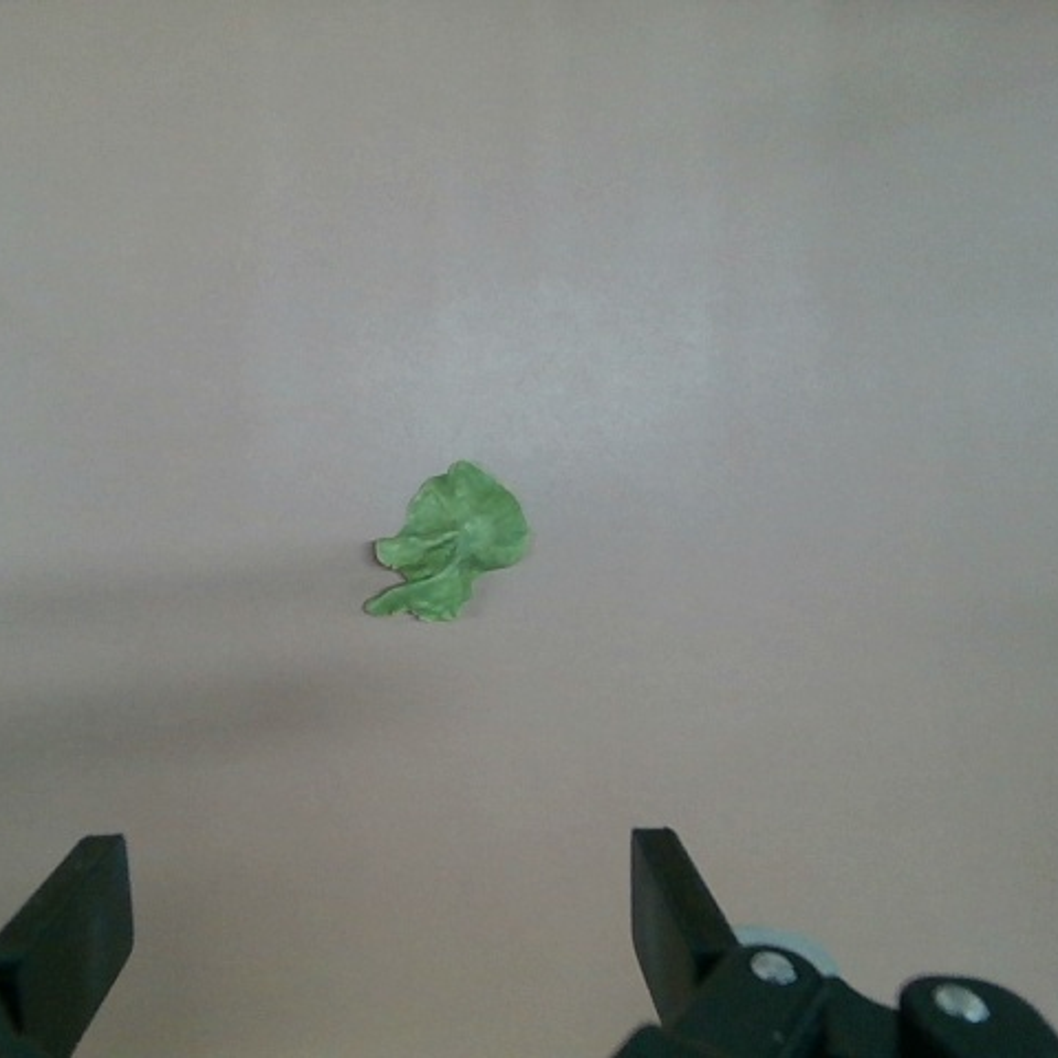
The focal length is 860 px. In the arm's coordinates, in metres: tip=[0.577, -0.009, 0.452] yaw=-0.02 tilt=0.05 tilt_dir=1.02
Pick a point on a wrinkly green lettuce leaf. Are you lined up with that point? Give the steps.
Wrinkly green lettuce leaf: pixel (466, 530)
Going straight down, the gripper lands at: (401, 573)
Offset right in the picture ≈ 0.045 m
Offset up in the picture ≈ 0.031 m
Picture right, in the arm's axes = (cos(yaw), sin(yaw)) = (cos(-0.02), sin(-0.02)) = (1.000, -0.020)
Picture up, in the arm's axes = (-sin(yaw), cos(yaw)) = (0.020, 1.000)
Move = offset right · picture right + offset up · picture up = 0.045 · (1.000, -0.020) + 0.031 · (0.020, 1.000) = (0.046, 0.030) m
Goal = tip + move = (0.577, -0.009) + (0.046, 0.030) = (0.623, 0.021) m
Length of the move = √(0.046² + 0.030²) = 0.055 m
Lined up (within 0.02 m)? 0.055 ≥ 0.02, so no
